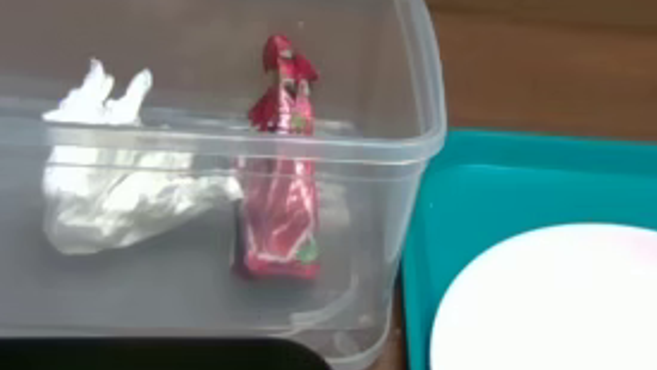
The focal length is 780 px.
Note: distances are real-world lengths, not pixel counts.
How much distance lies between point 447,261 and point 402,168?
12.4 cm

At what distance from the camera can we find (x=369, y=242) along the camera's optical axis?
0.275 m

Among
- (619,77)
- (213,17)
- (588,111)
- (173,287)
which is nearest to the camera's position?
(173,287)

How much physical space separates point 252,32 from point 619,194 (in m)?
0.218

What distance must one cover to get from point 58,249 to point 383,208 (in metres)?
0.110

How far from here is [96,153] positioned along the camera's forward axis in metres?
0.249

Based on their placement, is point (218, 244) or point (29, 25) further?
point (29, 25)

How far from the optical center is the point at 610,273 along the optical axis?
34.0 centimetres

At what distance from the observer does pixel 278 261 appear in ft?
0.914

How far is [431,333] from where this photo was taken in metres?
0.322

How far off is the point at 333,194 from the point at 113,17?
0.664 feet

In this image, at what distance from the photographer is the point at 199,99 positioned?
0.433 m

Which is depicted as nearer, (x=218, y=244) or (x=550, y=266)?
(x=218, y=244)

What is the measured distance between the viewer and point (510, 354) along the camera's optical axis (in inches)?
12.05

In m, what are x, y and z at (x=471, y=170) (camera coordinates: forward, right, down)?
(0.424, 0.080, -0.008)

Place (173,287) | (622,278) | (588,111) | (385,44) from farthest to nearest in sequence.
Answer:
(588,111), (385,44), (622,278), (173,287)

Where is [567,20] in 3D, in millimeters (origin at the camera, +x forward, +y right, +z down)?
(612, 194, -135)

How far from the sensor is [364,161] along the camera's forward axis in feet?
0.810

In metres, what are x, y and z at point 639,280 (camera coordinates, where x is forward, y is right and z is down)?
(0.338, 0.141, 0.044)

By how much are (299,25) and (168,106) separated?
0.087m

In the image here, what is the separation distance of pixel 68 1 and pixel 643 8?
43.5 cm

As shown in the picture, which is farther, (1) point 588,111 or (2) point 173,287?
(1) point 588,111

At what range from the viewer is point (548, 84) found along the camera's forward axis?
1.720 feet
